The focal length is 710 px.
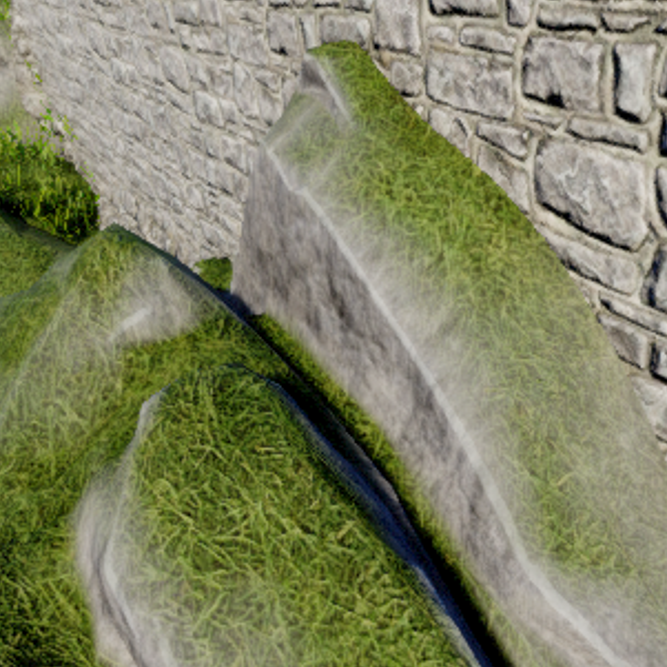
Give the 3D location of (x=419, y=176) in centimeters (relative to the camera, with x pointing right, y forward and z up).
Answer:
(63, 490, 111)

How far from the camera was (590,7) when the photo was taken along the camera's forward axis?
361 centimetres

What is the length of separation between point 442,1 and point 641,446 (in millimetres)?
3204

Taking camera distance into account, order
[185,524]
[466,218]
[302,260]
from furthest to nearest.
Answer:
[302,260] > [466,218] > [185,524]

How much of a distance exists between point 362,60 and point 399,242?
1.75 meters

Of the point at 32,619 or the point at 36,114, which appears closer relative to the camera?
the point at 32,619

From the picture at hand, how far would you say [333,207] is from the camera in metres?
5.02

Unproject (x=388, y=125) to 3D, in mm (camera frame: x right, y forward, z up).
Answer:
(440, 5228, 1559)

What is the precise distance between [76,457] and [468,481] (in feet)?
7.79

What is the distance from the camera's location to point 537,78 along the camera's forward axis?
4.11m

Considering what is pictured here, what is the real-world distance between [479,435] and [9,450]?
2.92m

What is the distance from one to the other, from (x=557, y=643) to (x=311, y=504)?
192 centimetres

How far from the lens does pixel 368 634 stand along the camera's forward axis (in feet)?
10.4

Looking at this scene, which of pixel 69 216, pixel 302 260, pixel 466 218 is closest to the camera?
pixel 466 218

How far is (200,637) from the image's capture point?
10.8 ft

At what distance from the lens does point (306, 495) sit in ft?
11.2

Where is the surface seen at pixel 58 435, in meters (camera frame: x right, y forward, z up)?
(-1.66, 4.78, -0.62)

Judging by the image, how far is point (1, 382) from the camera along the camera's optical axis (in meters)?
5.20

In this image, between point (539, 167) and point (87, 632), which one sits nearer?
point (87, 632)

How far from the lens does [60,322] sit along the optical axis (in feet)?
16.5

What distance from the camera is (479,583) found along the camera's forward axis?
435 cm

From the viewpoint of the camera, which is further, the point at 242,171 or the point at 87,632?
the point at 242,171

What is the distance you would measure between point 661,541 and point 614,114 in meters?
2.60
